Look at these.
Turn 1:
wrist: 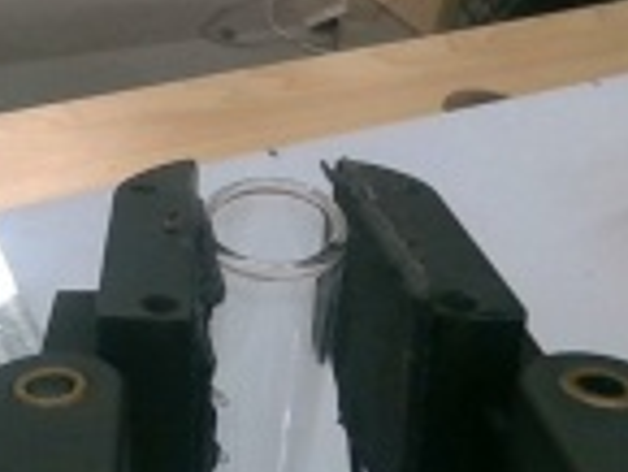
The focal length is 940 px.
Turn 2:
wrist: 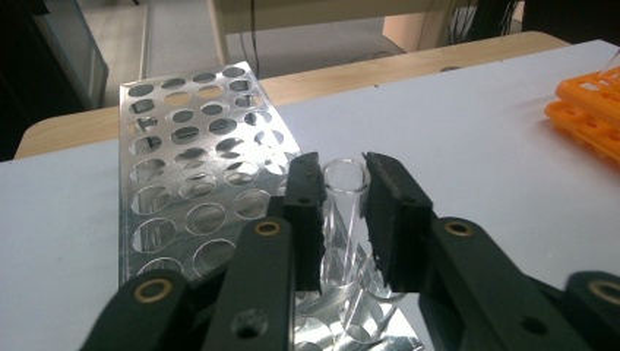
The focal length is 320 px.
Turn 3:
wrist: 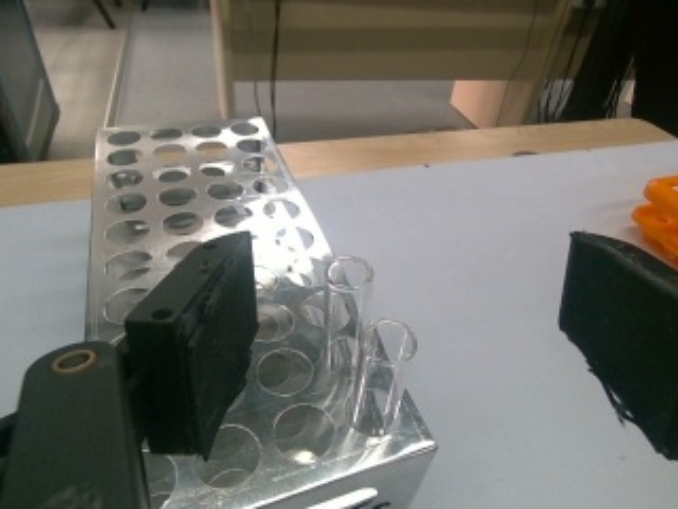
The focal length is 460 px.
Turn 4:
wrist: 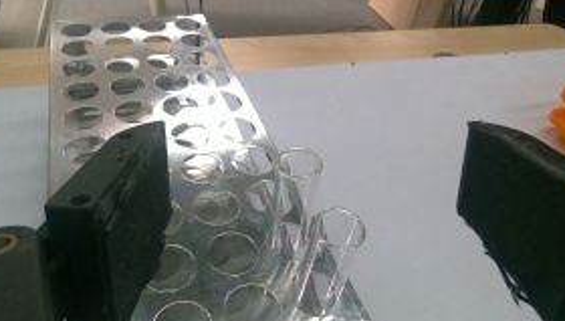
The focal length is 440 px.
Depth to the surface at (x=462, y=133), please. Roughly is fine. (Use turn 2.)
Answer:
about 0.3 m
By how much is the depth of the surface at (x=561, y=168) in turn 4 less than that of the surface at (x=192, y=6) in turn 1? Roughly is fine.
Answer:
2.0 m
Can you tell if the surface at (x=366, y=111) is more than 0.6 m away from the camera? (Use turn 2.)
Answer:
no
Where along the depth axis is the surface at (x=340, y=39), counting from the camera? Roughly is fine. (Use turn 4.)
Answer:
about 0.5 m
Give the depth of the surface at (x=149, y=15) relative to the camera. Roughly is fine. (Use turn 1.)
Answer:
about 2.0 m
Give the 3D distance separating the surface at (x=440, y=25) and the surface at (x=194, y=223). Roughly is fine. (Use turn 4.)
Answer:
about 1.8 m
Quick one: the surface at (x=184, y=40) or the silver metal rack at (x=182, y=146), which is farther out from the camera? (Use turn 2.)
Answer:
the surface at (x=184, y=40)
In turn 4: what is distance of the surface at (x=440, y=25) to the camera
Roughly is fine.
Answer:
about 1.8 m
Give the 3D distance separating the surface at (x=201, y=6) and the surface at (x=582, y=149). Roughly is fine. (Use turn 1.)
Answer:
about 1.7 m
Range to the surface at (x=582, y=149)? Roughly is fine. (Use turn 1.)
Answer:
about 0.5 m
